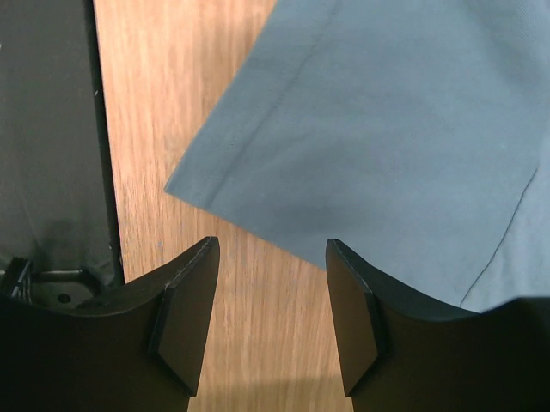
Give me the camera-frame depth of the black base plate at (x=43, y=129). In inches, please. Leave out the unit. 6.0
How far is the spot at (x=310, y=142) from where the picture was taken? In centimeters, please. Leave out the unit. 17.4
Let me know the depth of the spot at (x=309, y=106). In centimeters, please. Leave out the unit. 16.7
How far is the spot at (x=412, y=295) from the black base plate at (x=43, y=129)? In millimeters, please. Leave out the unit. 166
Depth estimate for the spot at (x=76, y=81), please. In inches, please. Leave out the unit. 5.8
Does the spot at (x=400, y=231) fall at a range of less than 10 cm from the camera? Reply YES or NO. NO
